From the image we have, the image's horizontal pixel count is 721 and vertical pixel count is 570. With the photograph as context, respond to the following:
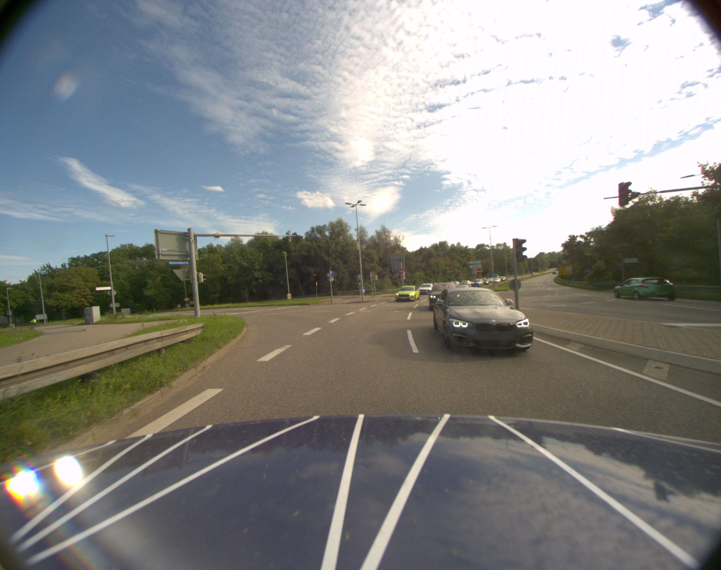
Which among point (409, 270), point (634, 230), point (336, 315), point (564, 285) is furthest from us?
point (409, 270)

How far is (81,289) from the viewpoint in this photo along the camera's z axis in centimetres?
7590

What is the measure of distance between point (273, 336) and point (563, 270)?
76.8 meters

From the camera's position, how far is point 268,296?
56.1 metres

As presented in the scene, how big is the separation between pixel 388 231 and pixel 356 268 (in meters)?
21.6

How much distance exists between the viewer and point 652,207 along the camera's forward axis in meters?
29.0

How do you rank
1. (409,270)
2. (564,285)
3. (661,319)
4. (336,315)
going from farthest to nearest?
(409,270) > (564,285) > (336,315) > (661,319)

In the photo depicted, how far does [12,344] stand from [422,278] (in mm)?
61550

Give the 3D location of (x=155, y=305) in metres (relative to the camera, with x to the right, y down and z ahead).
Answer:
(-54.62, 4.69, 67.13)

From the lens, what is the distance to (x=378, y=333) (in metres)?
8.88

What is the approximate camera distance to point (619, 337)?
20.8 feet

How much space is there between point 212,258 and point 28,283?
69.9 m

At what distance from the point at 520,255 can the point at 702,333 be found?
19.0 feet

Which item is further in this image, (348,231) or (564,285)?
(348,231)

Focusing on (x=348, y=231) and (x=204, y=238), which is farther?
(x=348, y=231)

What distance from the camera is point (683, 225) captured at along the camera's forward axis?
840 inches

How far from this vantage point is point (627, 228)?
29.1m

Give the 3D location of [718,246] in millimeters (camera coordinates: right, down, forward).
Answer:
(25079, -2899, 17789)

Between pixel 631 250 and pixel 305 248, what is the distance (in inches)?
1814

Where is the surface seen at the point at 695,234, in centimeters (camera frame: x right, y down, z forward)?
(2719, -436, 2064)

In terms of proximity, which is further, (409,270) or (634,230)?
(409,270)

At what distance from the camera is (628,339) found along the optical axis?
6.19 m

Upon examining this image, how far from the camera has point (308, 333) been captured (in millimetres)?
9193
